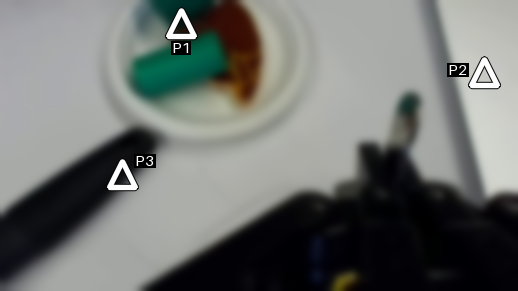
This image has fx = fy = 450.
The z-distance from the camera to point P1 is 34.4cm.
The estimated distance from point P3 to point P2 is 28.7cm.
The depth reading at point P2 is 34.7cm.
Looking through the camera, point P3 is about 30.2cm away.
